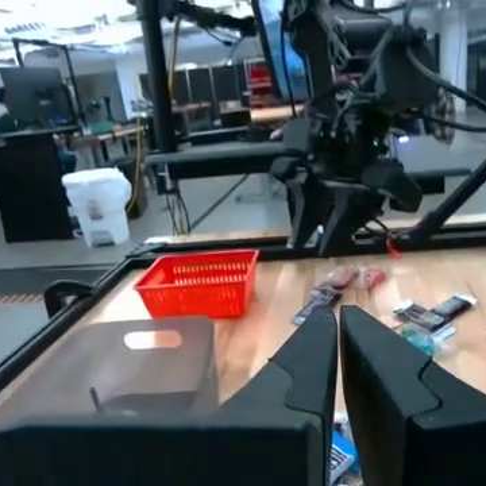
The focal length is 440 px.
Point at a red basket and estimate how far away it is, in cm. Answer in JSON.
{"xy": [205, 290], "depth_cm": 55.4}
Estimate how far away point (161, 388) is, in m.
0.432
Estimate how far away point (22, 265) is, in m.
3.517
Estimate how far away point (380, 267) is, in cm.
65.6
